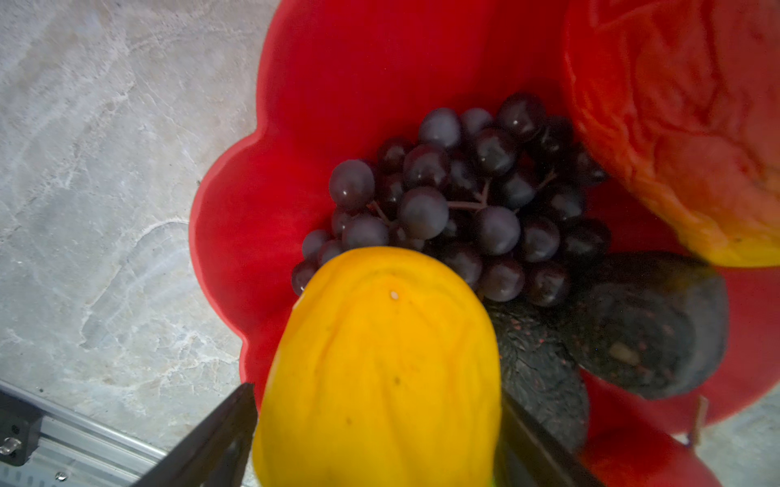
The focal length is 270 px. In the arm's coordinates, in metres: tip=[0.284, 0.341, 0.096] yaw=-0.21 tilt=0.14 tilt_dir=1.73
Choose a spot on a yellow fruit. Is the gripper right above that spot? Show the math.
Yellow fruit: at (380, 358)
Going straight down, the gripper lands at: (373, 283)
Error right in the image ≈ 0.004 m
Error up in the image ≈ 0.034 m (as if seen from straight overhead; perspective puts the point's pixel below the landing spot)
Image right, in the arm's axes = (cos(yaw), sin(yaw)) = (cos(-0.21), sin(-0.21)) = (0.978, -0.208)
Image up, in the arm's axes = (-sin(yaw), cos(yaw)) = (0.208, 0.978)
Move = error right × image right + error up × image up = 0.004 × (0.978, -0.208) + 0.034 × (0.208, 0.978) = (0.011, 0.032) m
Goal = tip + move = (0.284, 0.341) + (0.011, 0.032) = (0.295, 0.373) m
Length of the move = √(0.011² + 0.032²) = 0.034 m
Lined up (within 0.02 m)? 0.034 ≥ 0.02, so no
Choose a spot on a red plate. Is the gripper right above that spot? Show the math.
Red plate: at (337, 84)
Going straight down, the gripper lands at: (373, 283)
Error right in the image ≈ -0.013 m
Error up in the image ≈ 0.098 m
Image right, in the arm's axes = (cos(yaw), sin(yaw)) = (cos(-0.21), sin(-0.21)) = (0.978, -0.208)
Image up, in the arm's axes = (-sin(yaw), cos(yaw)) = (0.208, 0.978)
Move = error right × image right + error up × image up = -0.013 × (0.978, -0.208) + 0.098 × (0.208, 0.978) = (0.008, 0.099) m
Goal = tip + move = (0.284, 0.341) + (0.008, 0.099) = (0.292, 0.440) m
Length of the move = √(0.008² + 0.099²) = 0.099 m
Lined up (within 0.02 m)? 0.099 ≥ 0.02, so no
